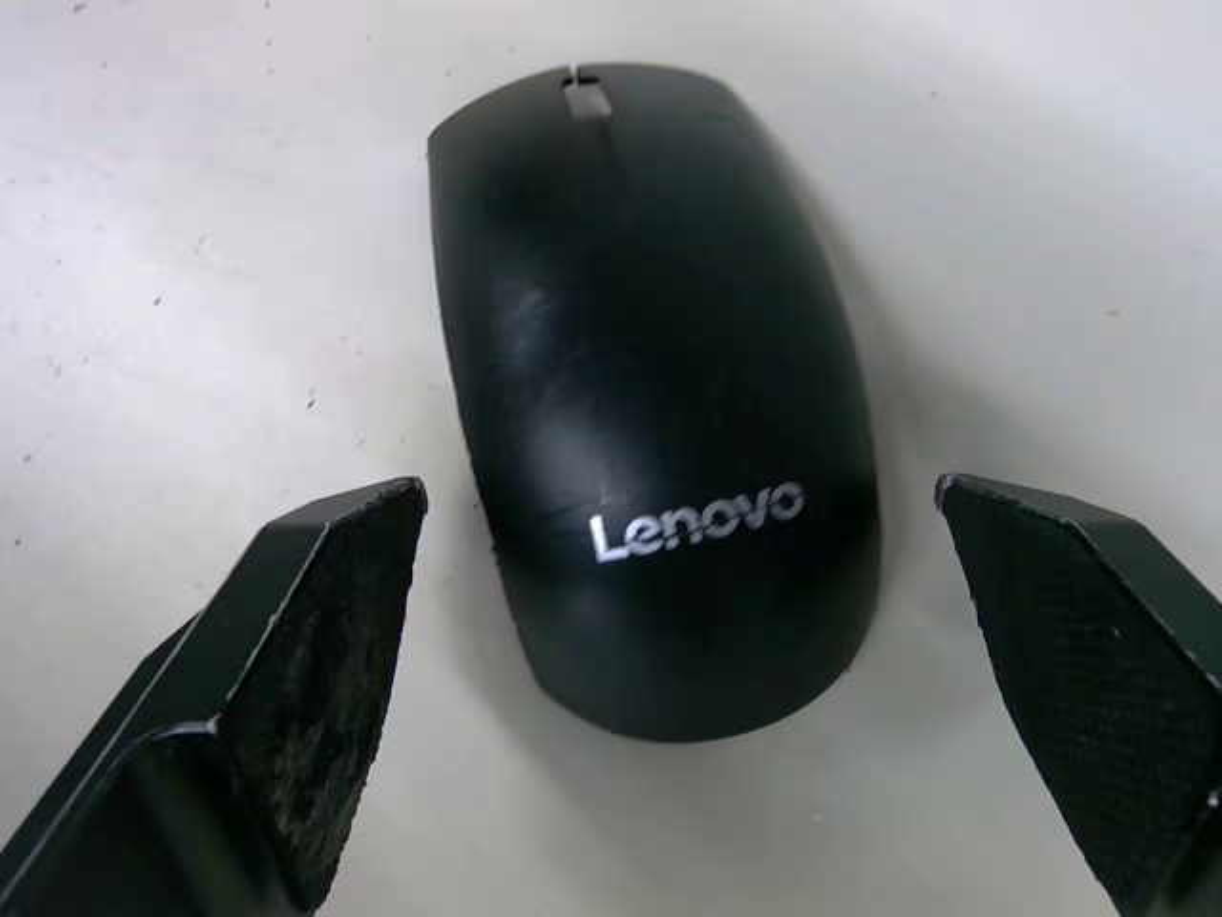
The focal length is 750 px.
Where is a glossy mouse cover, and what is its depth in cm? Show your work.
Location: (652, 344)
Endpoints: (469, 444), (852, 352)
Size in pixels = sqrt((852 - 469)^2 + (444 - 352)^2) = 394 px
Actual size ≈ 5.6 cm
Depth = focal length * actual size / size in pixels = 750 * 5.6 / 394 = 10.7 cm
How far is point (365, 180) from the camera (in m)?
0.13
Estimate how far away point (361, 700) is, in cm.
7.6
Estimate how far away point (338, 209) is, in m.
0.13
